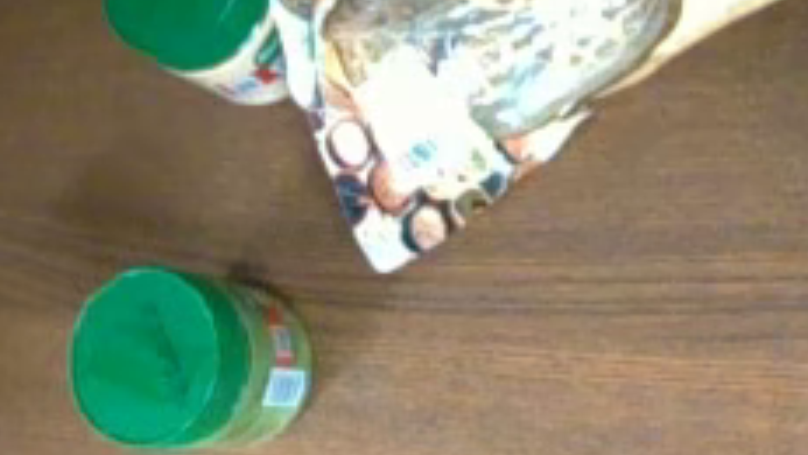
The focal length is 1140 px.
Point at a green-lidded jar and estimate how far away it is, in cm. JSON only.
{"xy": [190, 348], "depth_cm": 41.1}
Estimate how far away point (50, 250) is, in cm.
55.1
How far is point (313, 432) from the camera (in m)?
0.475
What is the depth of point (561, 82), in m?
0.434
